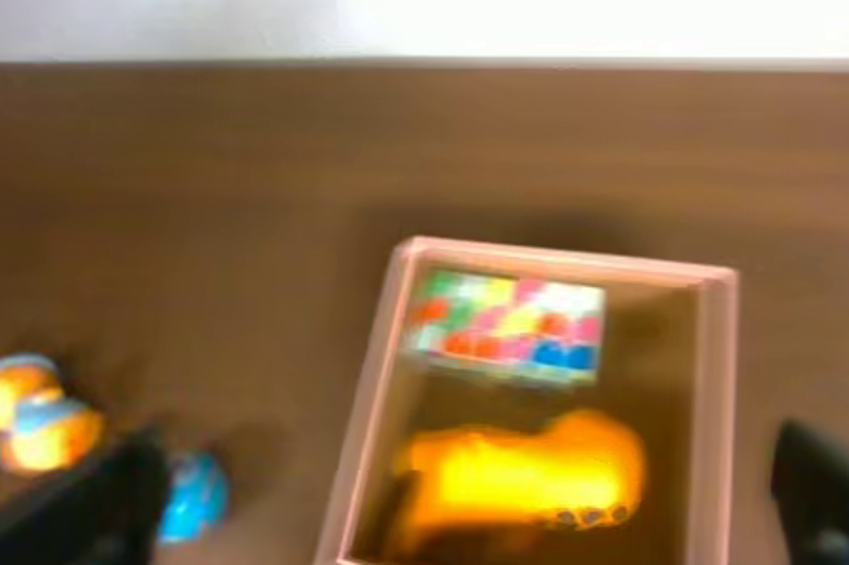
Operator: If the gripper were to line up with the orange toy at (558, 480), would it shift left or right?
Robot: right
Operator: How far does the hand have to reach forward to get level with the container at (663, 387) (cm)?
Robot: approx. 26.0 cm
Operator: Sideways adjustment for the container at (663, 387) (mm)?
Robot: 138 mm right
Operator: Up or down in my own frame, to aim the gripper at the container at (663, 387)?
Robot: down
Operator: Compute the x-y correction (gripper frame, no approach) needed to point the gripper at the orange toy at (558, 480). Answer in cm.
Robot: 5.8 cm right / 19.8 cm down
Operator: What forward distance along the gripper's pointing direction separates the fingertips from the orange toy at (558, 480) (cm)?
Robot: approx. 18.4 cm
